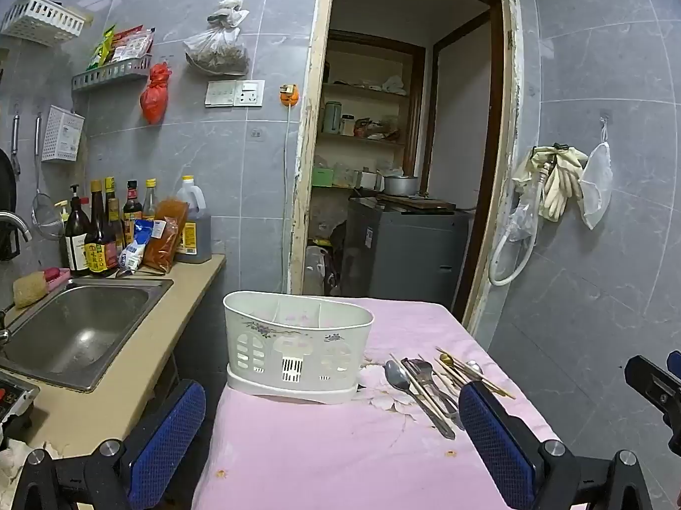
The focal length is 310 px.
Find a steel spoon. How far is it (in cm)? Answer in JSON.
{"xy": [399, 380], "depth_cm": 45.0}
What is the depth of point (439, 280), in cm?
149.5
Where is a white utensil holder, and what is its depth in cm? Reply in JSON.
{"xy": [298, 342], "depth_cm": 35.7}
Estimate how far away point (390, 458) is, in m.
0.321
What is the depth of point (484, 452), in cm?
8.2
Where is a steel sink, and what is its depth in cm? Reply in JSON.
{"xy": [73, 332], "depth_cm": 59.2}
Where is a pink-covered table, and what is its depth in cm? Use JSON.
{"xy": [337, 486], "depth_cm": 28.0}
